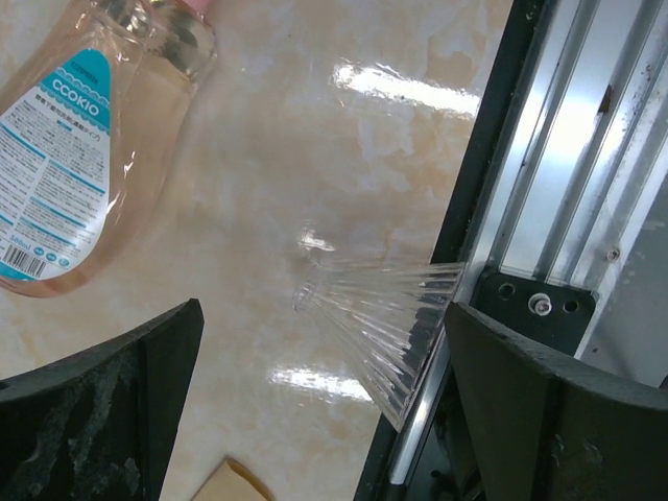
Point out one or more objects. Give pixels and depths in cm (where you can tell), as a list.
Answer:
- black rail (475,209): 24.6 cm
- clear bottle (88,136)

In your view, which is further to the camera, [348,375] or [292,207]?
[348,375]

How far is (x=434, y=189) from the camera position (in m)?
0.236

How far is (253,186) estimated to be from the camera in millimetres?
240

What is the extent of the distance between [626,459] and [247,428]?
0.269 meters

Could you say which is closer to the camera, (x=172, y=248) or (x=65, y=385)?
(x=65, y=385)

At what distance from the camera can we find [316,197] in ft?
0.788

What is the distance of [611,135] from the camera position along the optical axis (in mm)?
220

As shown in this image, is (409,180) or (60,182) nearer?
(60,182)

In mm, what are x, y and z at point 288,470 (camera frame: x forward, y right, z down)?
(298, -33, 159)

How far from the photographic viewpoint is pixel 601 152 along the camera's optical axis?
22.3 centimetres

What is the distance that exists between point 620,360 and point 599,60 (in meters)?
0.183

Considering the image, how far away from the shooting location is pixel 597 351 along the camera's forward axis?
25.8 centimetres

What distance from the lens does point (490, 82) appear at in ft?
0.726

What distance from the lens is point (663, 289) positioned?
24.5 cm

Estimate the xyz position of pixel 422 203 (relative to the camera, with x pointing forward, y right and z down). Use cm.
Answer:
(23.8, 5.1, -3.0)

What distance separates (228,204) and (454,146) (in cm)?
13.5

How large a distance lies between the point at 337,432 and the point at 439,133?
21.0 cm
